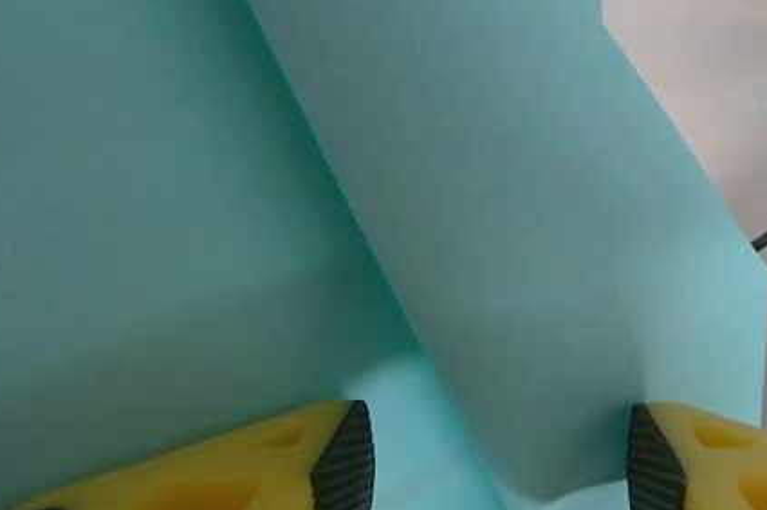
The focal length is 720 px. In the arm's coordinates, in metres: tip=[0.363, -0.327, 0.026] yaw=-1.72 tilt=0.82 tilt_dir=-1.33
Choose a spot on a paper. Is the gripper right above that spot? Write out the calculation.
Paper: pixel (459, 98)
Going straight down, the gripper lands at: (478, 422)
Offset right in the picture ≈ -0.005 m
Offset up in the picture ≈ 0.044 m
Picture right, in the arm's axes = (cos(yaw), sin(yaw)) = (cos(-1.72), sin(-1.72)) = (-0.149, -0.989)
Picture up, in the arm's axes = (-sin(yaw), cos(yaw)) = (0.989, -0.149)
Move = offset right × picture right + offset up × picture up = -0.005 × (-0.149, -0.989) + 0.044 × (0.989, -0.149) = (0.044, -0.002) m
Goal = tip + move = (0.363, -0.327) + (0.044, -0.002) = (0.407, -0.329) m
Length of the move = √(0.044² + (-0.002)²) = 0.044 m
Lined up (within 0.02 m)? 0.044 ≥ 0.02, so no
